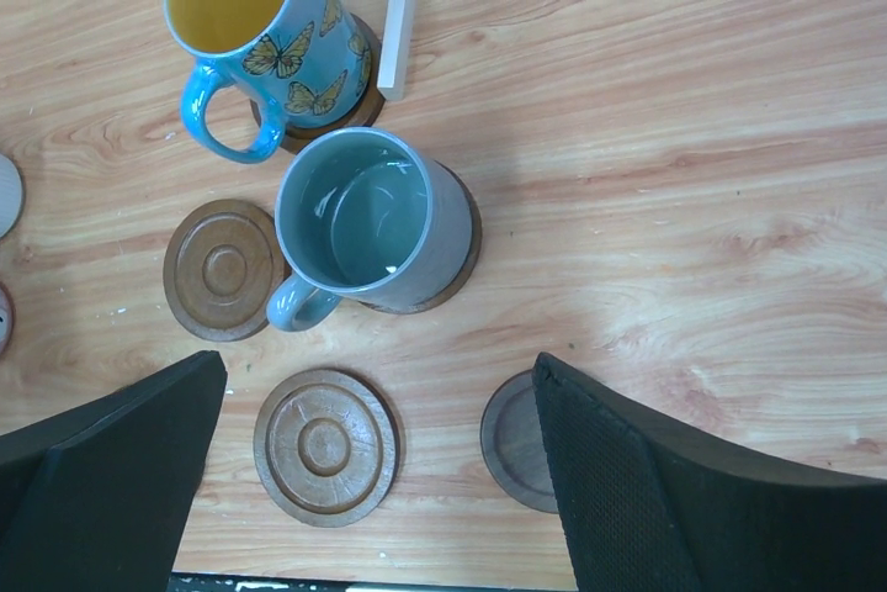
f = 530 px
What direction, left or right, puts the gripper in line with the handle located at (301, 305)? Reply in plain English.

Left.

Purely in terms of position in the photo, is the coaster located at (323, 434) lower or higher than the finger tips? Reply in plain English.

In the photo, the coaster located at (323, 434) appears lower than the finger tips.

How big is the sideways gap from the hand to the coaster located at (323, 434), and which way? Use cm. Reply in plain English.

For the coaster located at (323, 434): 4.4 centimetres left.

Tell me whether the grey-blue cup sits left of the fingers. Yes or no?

Yes.

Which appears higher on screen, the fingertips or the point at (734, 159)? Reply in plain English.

The point at (734, 159) is higher in the 2D image.

